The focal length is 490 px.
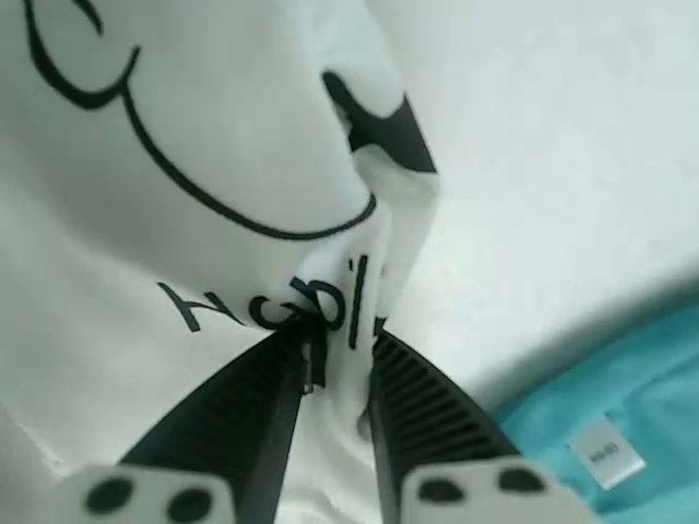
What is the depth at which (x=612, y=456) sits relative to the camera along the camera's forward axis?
13.8 cm

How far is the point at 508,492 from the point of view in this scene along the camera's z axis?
7.3cm

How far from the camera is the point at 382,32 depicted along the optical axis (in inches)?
4.07

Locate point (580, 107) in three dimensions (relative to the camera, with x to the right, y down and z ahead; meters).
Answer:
(0.048, -0.034, 0.107)

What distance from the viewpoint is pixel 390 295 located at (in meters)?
0.14

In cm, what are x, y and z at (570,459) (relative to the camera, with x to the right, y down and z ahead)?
(6.1, 5.6, 14.2)

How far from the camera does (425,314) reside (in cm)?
14.2

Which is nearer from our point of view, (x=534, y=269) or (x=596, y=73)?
(x=596, y=73)

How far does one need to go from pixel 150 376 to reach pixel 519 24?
0.14 m

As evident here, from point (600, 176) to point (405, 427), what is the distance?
0.07 m

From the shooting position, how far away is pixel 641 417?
13.7 centimetres

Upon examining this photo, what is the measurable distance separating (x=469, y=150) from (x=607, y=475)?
99 millimetres

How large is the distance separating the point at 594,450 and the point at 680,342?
38 mm

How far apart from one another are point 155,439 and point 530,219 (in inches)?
3.76

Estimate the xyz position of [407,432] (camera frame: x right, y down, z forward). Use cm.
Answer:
(0.9, 3.2, 9.2)

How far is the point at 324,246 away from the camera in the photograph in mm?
125

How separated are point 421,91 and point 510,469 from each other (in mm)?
78

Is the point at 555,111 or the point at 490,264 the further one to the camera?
the point at 490,264

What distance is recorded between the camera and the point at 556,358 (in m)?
0.14

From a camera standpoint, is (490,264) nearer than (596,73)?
No

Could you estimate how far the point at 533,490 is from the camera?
74mm
